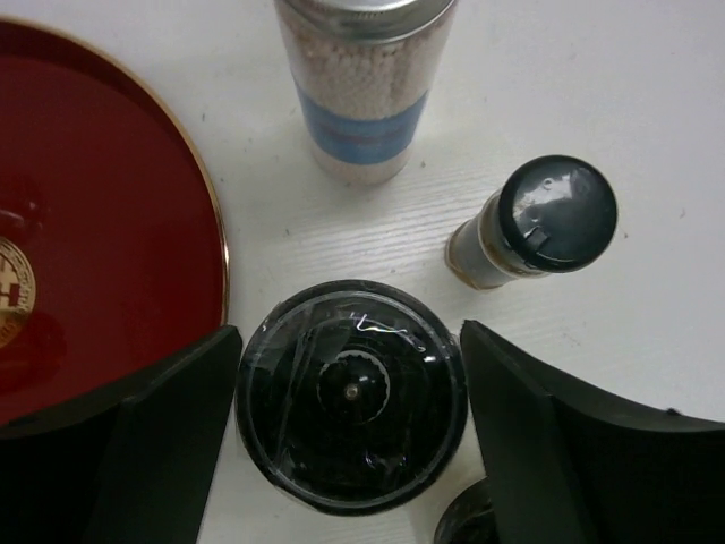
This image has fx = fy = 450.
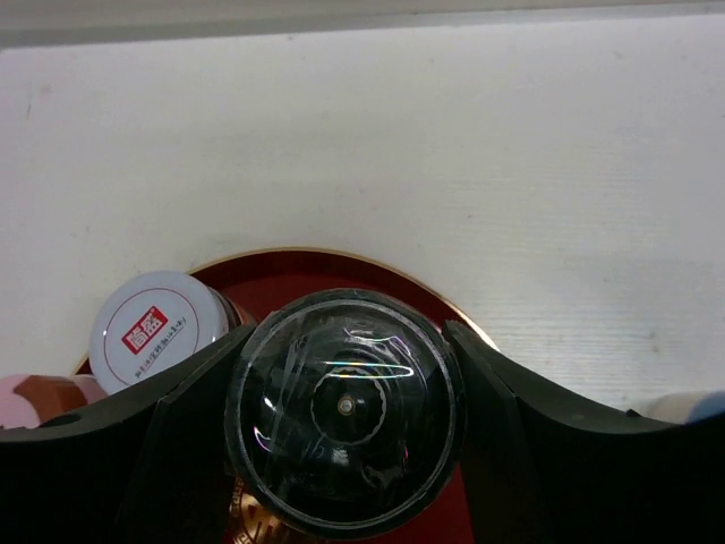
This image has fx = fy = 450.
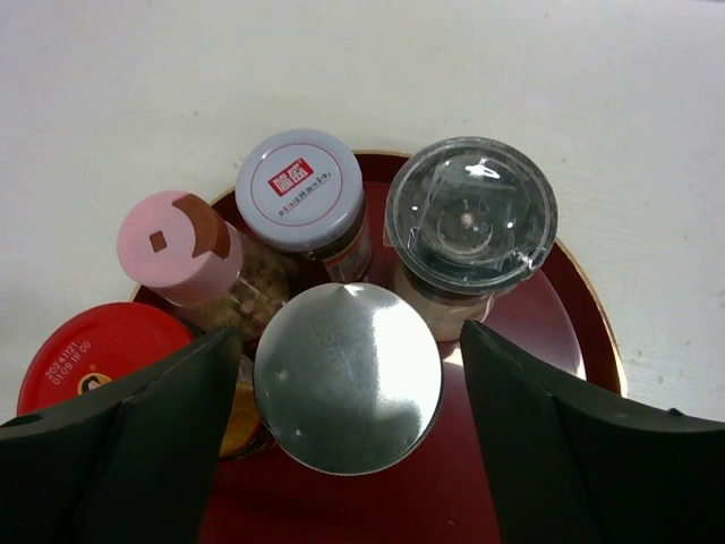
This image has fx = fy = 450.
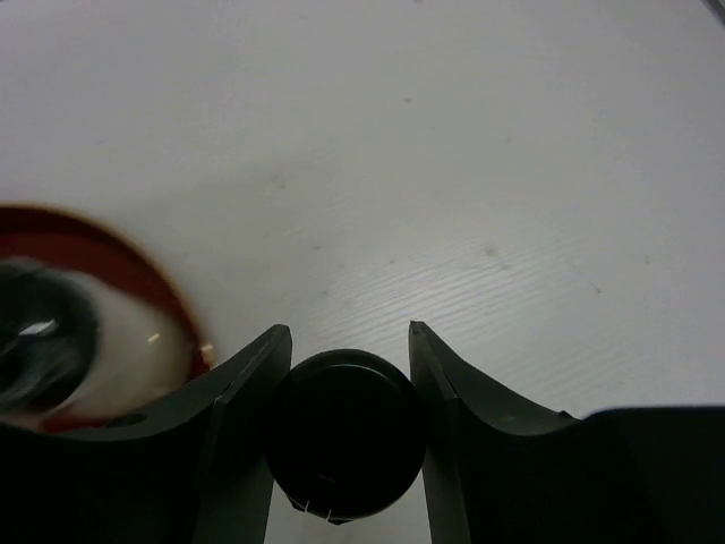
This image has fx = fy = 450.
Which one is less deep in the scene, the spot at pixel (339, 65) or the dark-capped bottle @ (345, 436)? The dark-capped bottle @ (345, 436)
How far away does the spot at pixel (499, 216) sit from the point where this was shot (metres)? 0.281 m
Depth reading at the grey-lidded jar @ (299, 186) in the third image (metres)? 0.212 m
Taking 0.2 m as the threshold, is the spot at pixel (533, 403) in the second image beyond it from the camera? Nope
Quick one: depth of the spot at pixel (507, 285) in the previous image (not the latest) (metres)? 0.159 m
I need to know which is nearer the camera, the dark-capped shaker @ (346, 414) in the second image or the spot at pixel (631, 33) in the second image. The dark-capped shaker @ (346, 414) in the second image
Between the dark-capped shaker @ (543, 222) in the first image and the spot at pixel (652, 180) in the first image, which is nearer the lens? The dark-capped shaker @ (543, 222) in the first image
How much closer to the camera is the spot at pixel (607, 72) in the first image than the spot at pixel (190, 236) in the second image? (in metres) 0.049 m
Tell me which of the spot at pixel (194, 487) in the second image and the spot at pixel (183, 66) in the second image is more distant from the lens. The spot at pixel (183, 66) in the second image
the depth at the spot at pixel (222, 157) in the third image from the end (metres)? 0.334 m
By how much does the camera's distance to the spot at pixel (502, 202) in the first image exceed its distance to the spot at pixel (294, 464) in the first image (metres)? 0.039 m
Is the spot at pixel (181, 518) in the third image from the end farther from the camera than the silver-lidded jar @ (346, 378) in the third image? Nope
